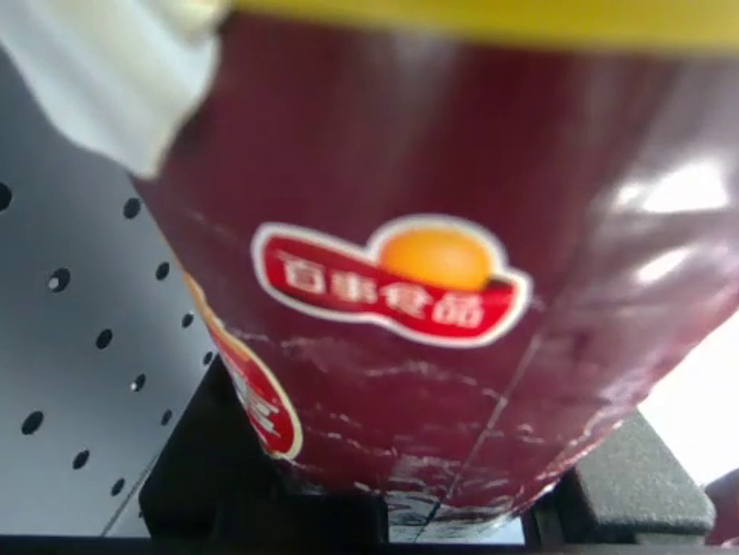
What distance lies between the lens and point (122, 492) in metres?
0.152

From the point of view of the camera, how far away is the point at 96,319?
0.404 feet

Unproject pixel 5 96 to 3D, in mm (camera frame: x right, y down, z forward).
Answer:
(-68, -34, 92)

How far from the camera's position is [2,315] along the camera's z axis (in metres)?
0.097

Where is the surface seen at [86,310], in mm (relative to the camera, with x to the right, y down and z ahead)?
(-69, 8, 120)

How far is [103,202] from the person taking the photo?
0.118 metres

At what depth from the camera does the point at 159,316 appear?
0.147 meters

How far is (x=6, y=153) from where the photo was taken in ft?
0.310

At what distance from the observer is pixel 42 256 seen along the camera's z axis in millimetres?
105

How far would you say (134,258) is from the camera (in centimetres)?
13.2

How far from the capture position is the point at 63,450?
0.401ft
